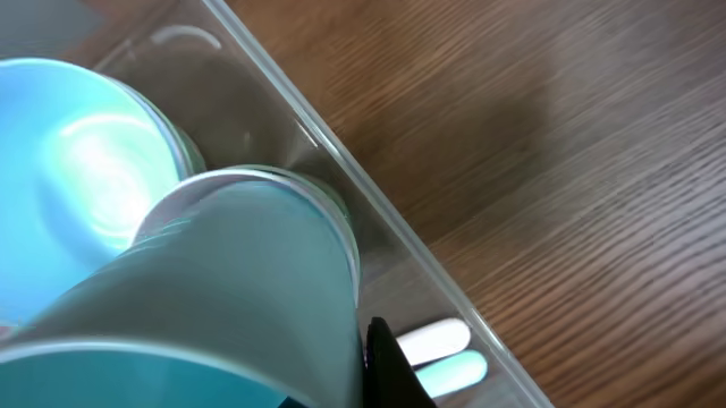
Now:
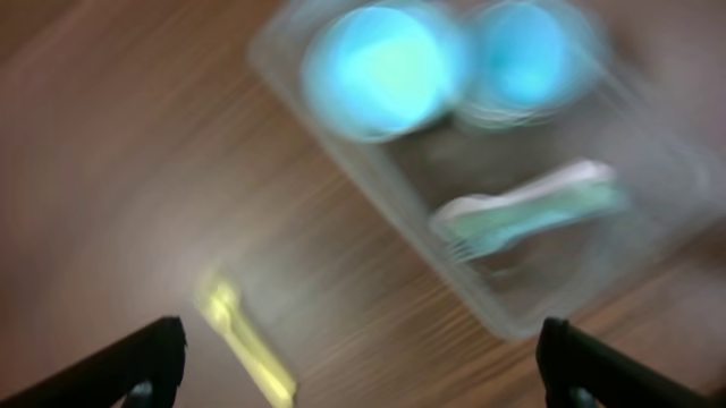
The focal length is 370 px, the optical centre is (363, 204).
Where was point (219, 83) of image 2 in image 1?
out of view
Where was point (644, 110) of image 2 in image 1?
[548, 251]
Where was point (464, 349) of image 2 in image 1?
out of view
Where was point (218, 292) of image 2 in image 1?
out of view
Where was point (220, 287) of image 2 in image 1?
out of view
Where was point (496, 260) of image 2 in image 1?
out of view
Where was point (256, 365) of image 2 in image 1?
out of view
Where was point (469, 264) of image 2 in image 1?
out of view
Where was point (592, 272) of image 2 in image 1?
out of view
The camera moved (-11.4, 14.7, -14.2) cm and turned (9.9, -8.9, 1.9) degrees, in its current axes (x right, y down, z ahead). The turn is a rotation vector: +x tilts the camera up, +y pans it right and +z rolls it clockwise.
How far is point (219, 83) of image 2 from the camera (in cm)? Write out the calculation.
In image 1: out of view, so can't triangulate
Depth by eye ≈ 41.5 cm
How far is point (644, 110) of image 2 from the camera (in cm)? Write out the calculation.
In image 1: (548, 251)
Lens distortion: small
Corrected for the turn = (548, 251) rotated by (-9.9, 8.9, -1.9) degrees = (639, 318)
Shift in y = 318 − 110 = 208 px
Pixels from centre = 318 − 204 = 114 px
Depth = (focal length × move down − pixels from centre × move ahead) / shift = (370 × 14.7 − 114 × (-14.2)) / 208 = (5439 − (-1618.8)) / 208 = 7057.8 / 208 = 33.9 cm
